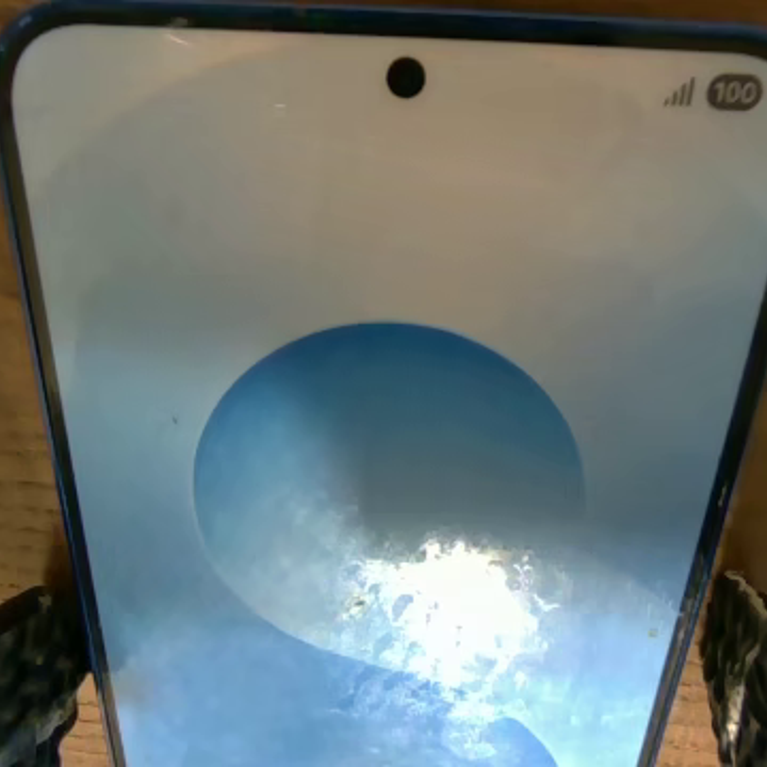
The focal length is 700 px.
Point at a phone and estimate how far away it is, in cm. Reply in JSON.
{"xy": [408, 233], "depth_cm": 6.5}
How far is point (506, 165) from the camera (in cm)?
6.3
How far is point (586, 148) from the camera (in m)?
0.062
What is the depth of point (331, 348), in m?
0.070
